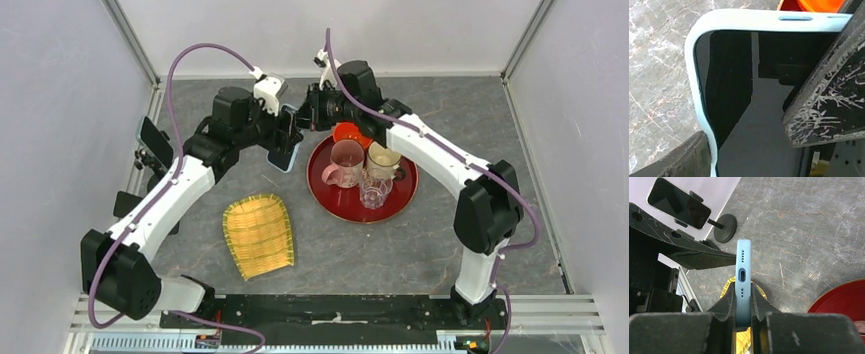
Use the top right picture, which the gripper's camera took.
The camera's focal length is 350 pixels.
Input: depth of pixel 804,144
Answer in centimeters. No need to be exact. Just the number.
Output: 13
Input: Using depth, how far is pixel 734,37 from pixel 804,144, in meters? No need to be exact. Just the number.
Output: 0.05
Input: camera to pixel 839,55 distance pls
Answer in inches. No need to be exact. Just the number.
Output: 4
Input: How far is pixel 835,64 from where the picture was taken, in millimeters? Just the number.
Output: 106
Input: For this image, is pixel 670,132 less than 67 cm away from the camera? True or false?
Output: True.
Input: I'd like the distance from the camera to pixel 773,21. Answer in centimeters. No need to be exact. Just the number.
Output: 11
